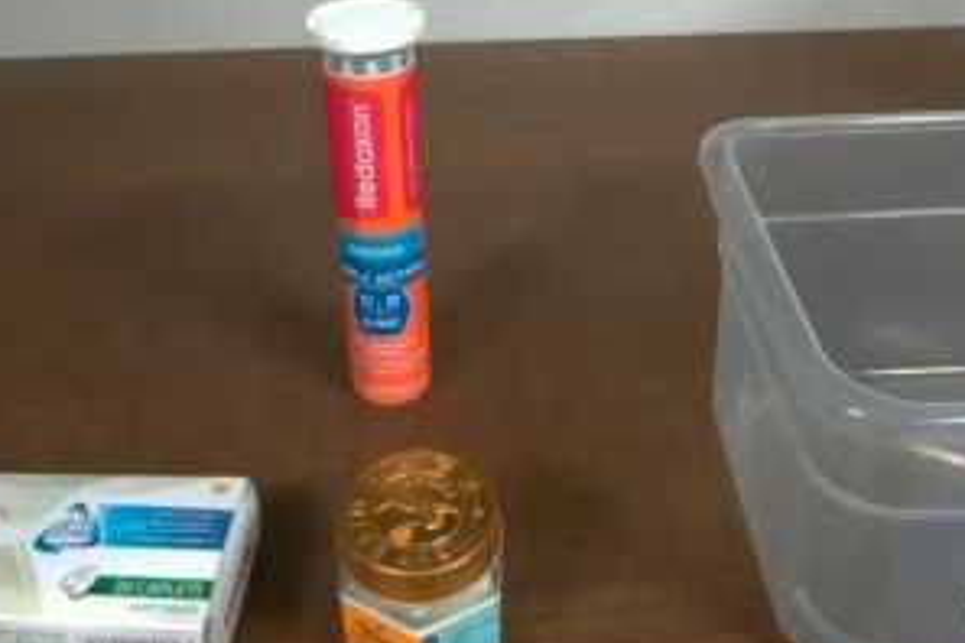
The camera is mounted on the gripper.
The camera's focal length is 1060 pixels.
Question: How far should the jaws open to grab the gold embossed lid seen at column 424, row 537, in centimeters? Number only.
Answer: 3.7

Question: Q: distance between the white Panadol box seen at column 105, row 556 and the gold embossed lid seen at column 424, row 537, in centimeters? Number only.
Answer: 8.6

